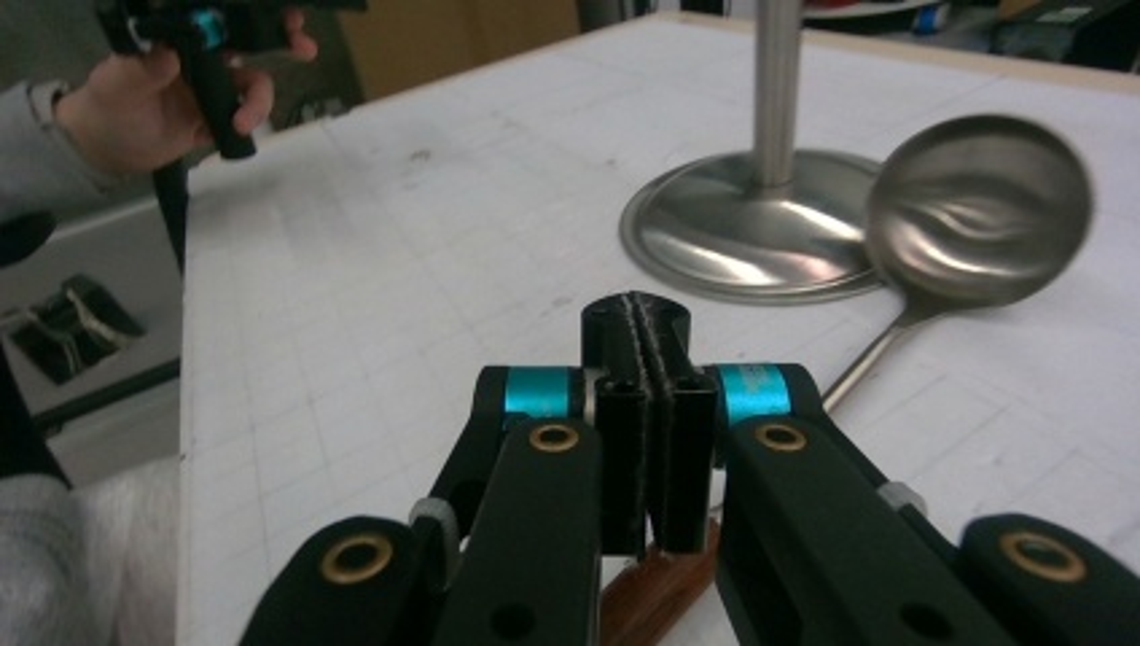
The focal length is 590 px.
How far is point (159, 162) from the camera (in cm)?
38.1
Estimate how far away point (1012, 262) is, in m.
0.20
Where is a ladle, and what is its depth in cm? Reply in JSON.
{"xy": [980, 200], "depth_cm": 20.6}
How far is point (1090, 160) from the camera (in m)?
0.27
